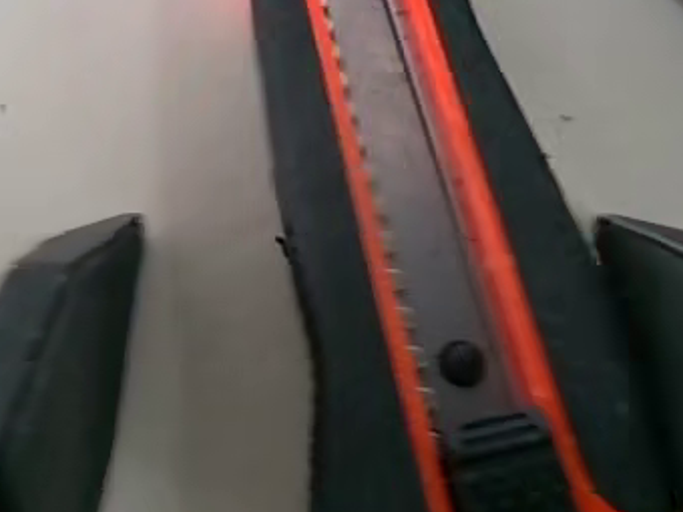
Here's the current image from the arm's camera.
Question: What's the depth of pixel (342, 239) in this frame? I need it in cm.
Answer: 8.7cm

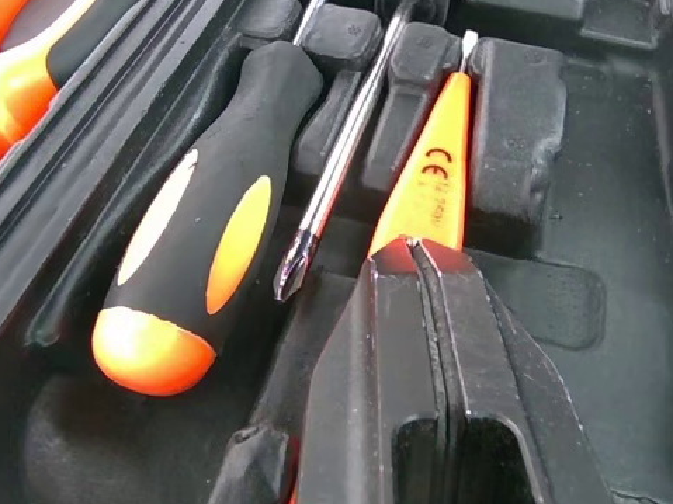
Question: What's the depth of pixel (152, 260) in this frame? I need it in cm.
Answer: 9.9cm

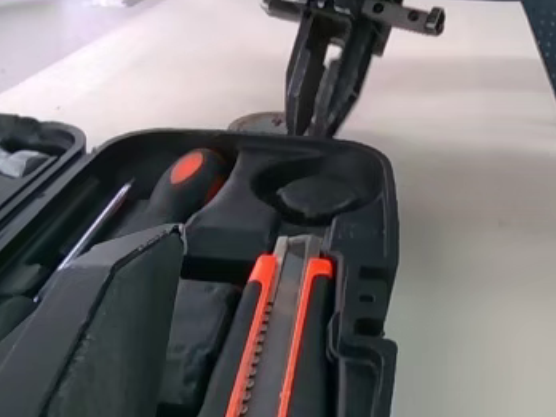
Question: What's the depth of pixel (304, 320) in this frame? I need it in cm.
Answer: 20.0cm

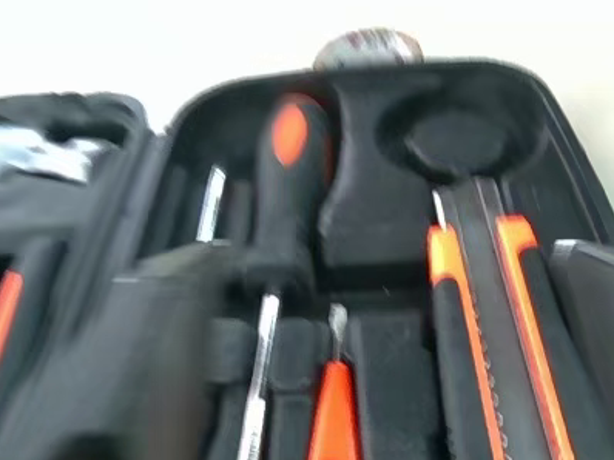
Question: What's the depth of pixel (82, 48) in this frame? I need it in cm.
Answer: 34.2cm

